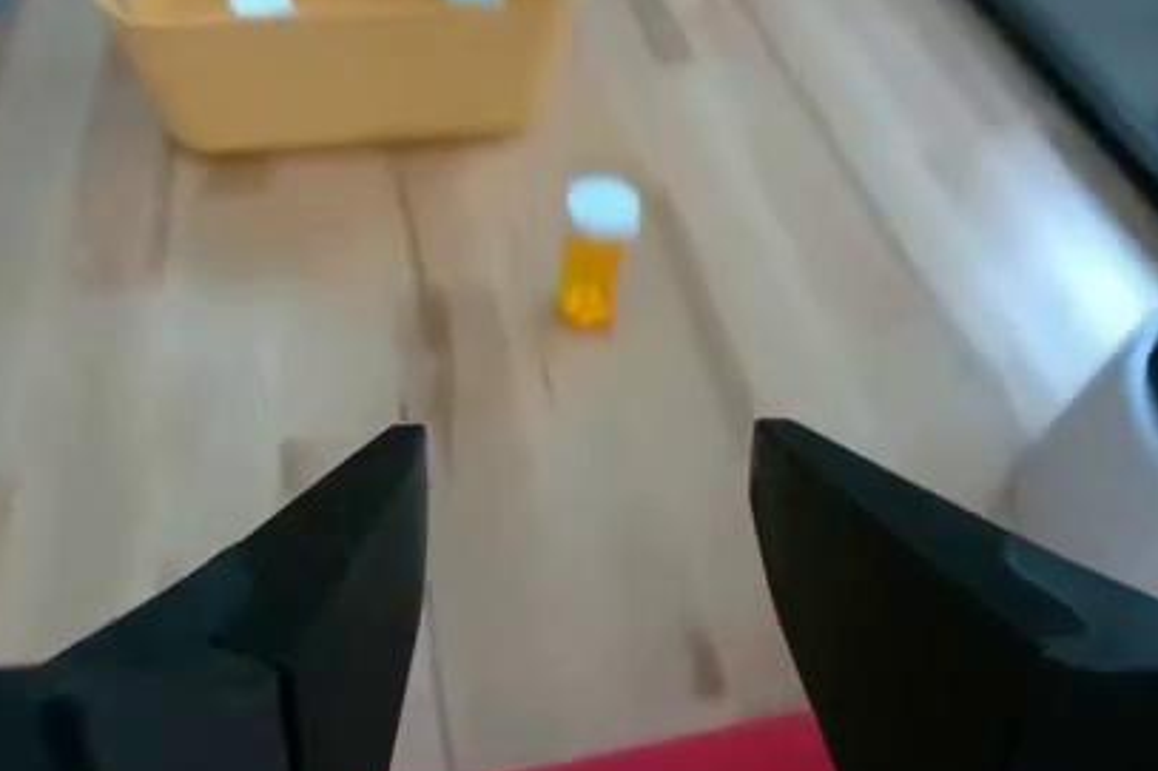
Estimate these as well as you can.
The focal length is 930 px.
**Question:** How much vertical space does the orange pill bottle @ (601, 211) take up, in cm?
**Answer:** 6.0

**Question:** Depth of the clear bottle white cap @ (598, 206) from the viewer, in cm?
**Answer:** 32.5

